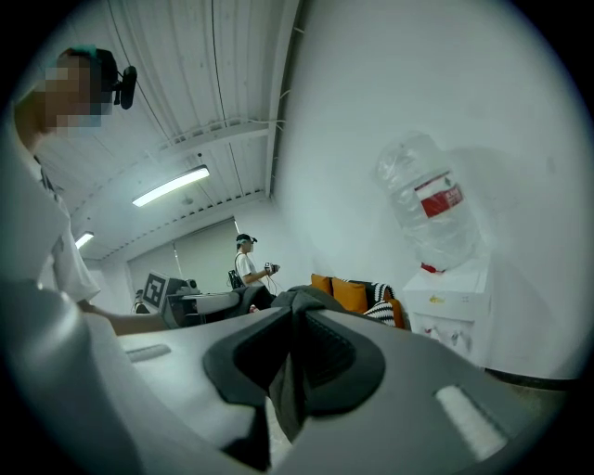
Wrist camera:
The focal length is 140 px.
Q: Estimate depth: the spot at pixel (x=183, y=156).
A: 1.304 m.
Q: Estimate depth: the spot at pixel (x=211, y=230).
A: 3.148 m.
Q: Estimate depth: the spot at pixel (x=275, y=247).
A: 3.190 m.
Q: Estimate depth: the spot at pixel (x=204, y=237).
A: 3.088 m.
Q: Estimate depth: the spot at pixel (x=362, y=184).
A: 0.863 m.
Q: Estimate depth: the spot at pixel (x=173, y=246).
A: 2.873 m.
